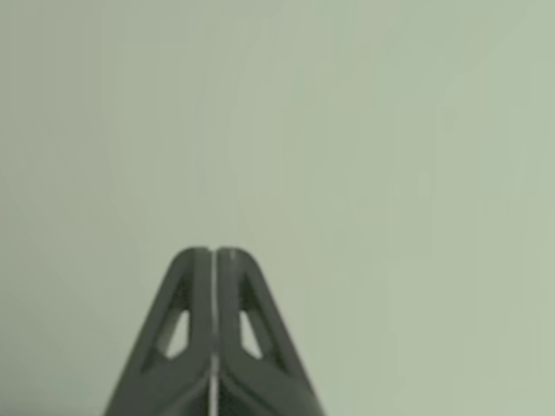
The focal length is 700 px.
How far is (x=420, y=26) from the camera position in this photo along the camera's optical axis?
583 mm

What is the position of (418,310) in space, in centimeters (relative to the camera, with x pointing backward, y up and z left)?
(-77.1, -11.3, -15.4)

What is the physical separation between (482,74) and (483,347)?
34.0 cm

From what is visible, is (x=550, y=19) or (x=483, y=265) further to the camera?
(x=483, y=265)

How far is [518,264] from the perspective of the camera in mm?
729

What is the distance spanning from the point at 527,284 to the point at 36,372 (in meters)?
0.584

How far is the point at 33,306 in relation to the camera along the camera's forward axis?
772 mm

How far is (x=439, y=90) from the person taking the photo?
0.618 m

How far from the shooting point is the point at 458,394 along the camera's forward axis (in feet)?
2.789

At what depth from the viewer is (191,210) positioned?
693 millimetres

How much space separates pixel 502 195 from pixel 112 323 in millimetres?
441

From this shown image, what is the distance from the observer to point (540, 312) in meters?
0.769

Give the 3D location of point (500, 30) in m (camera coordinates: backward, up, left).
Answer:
(-0.583, 0.144, -0.179)

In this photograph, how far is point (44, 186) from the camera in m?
0.674

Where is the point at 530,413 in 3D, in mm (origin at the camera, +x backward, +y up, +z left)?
(-869, -253, -308)

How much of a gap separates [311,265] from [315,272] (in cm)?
1.0

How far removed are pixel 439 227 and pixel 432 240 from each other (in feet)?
0.058

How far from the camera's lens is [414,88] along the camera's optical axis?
0.616 metres

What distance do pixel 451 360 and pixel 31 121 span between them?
0.535 meters
